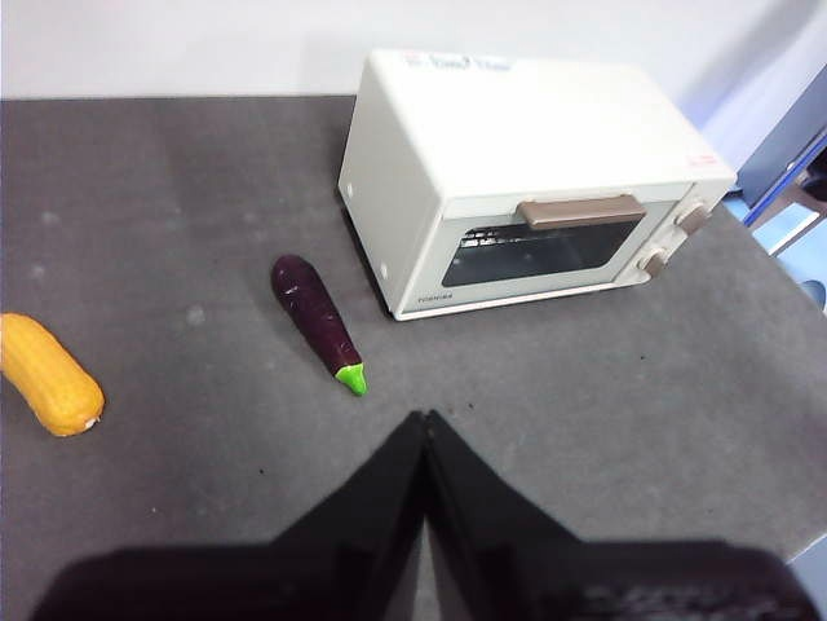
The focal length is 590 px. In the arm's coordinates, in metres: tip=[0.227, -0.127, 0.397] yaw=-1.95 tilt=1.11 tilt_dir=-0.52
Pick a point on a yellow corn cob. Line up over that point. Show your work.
Yellow corn cob: at (65, 397)
Spot straight below the gripper: below the picture
Gap right in the picture ≈ -0.192 m
Gap up in the picture ≈ 0.196 m
Picture right, in the arm's axes = (cos(yaw), sin(yaw)) = (cos(-1.95), sin(-1.95)) = (-0.370, -0.929)
Picture up, in the arm's axes = (-sin(yaw), cos(yaw)) = (0.929, -0.370)
Move = gap right × picture right + gap up × picture up = -0.192 × (-0.370, -0.929) + 0.196 × (0.929, -0.370) = (0.253, 0.106) m
Target = tip + move = (0.227, -0.127) + (0.253, 0.106) = (0.480, -0.021) m
Distance to move = √(0.253² + 0.106²) = 0.274 m
Lined up before moving (within 0.02 m)? 0.274 ≥ 0.02, so no
